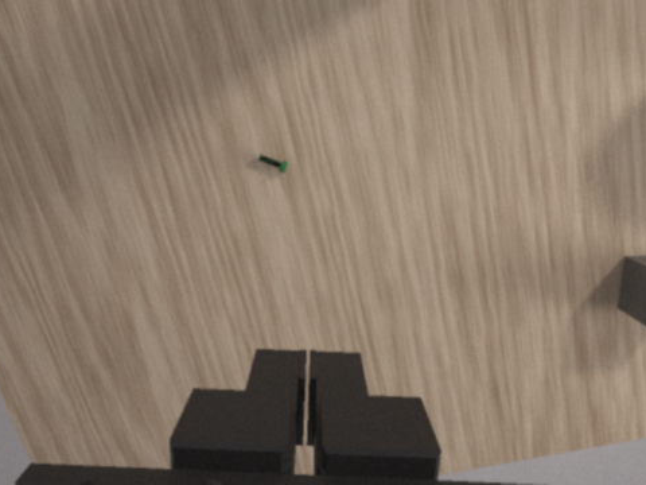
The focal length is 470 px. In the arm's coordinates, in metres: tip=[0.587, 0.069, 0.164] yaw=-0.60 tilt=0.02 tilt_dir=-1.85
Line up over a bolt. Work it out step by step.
Bolt: at (273, 162)
Spot straight below the gripper: (311, 214)
Offset right in the picture ≈ -0.031 m
Offset up in the picture ≈ 0.042 m
Picture right, in the arm's axes = (cos(yaw), sin(yaw)) = (cos(-0.60), sin(-0.60)) = (0.825, -0.565)
Picture up, in the arm's axes = (-sin(yaw), cos(yaw)) = (0.565, 0.825)
Move = offset right × picture right + offset up × picture up = -0.031 × (0.825, -0.565) + 0.042 × (0.565, 0.825) = (-0.002, 0.052) m
New position = tip + move = (0.587, 0.069) + (-0.002, 0.052) = (0.585, 0.121) m
Distance to move = √((-0.002)² + 0.052²) = 0.052 m
Lined up to begin with (within 0.02 m)? 0.052 ≥ 0.02, so no
